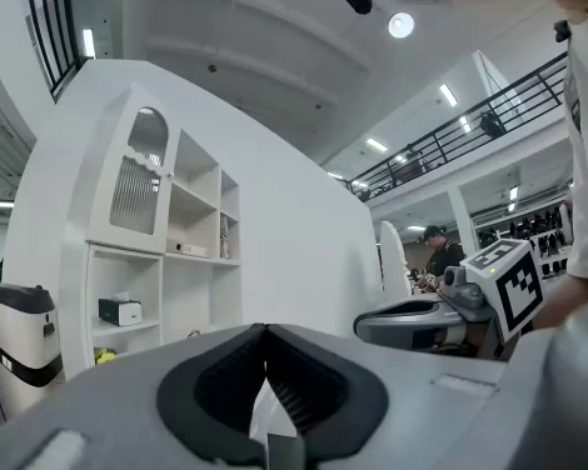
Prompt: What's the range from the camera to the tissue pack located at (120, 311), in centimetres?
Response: 40.1 centimetres.

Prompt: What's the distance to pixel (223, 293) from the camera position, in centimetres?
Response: 126.3 centimetres.

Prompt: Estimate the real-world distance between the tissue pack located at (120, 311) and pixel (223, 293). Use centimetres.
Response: 88.2 centimetres.

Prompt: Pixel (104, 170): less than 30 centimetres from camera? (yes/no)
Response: No.

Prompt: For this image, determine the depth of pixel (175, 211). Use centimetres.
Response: 97.8 centimetres.

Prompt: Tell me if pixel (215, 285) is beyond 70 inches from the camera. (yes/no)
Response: No.

